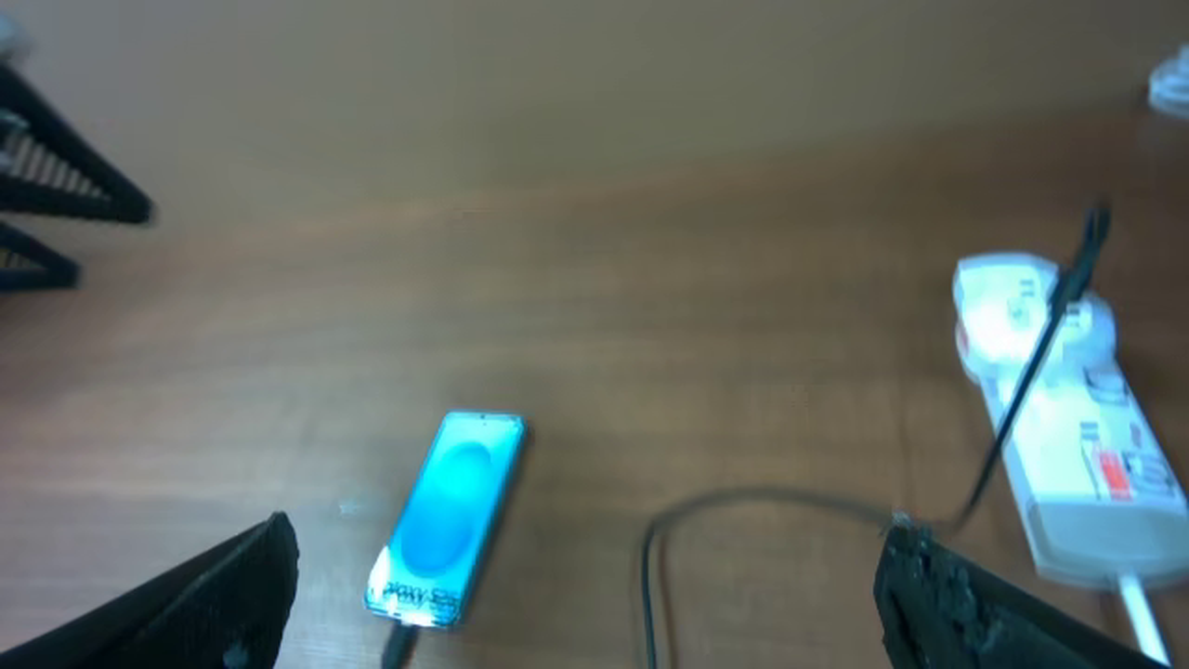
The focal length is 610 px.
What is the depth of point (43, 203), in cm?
25.7
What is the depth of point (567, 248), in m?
0.58
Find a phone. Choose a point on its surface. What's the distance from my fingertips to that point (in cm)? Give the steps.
Where the fingertips would meet: pixel (587, 554), depth ≈ 9.5 cm
Phone: pixel (431, 556), depth ≈ 37.8 cm
Forward = object depth − fingertip depth = 37.8 − 9.5 = 28.3 cm
Right of the fingertips ≈ -9.8 cm
Down from the fingertips ≈ 10.6 cm
Total distance = √(forward² + right² + down²) = √(28.3² + (-9.8)² + 10.6²) = 31.8 cm
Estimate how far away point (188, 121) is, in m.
0.68
